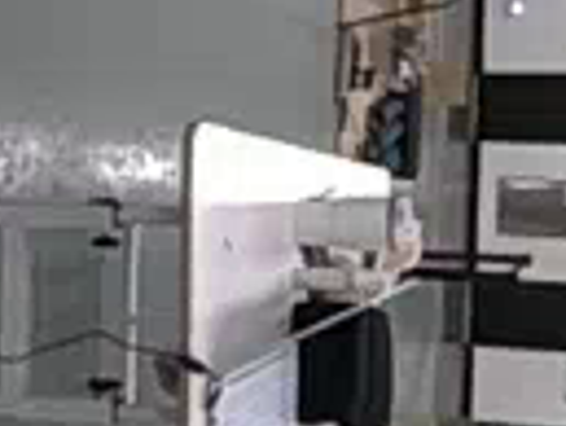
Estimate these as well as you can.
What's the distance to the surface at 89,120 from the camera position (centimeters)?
239.7 centimeters
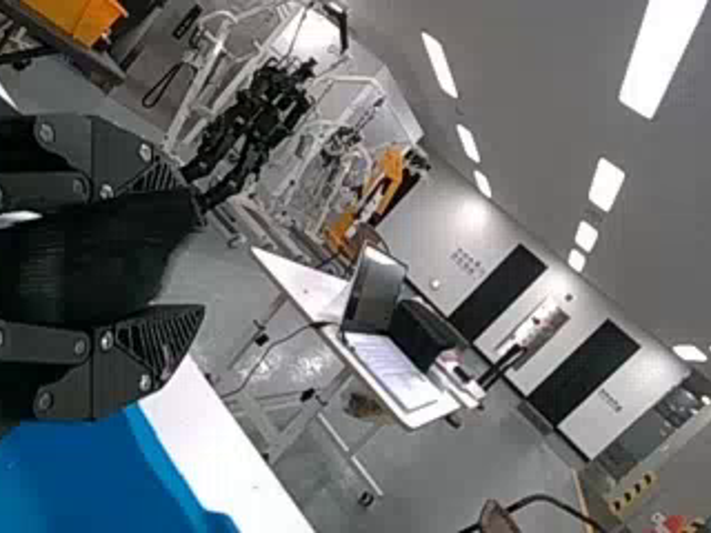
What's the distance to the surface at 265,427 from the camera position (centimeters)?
124.5 centimeters
